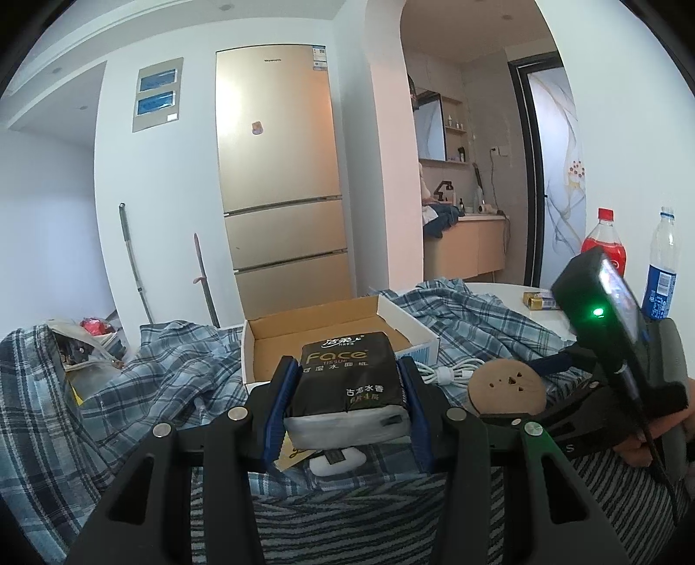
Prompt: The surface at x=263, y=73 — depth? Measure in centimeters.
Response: Looks like 83.3cm.

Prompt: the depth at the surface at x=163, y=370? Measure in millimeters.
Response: 312mm.

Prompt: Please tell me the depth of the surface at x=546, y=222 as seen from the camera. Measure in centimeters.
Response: Roughly 155.0cm from the viewpoint.

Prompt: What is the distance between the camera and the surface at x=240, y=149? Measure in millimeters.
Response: Its depth is about 923mm.

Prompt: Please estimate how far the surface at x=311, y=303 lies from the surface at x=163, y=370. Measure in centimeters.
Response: Around 92.8cm.

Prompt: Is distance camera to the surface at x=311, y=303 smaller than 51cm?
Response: Nope

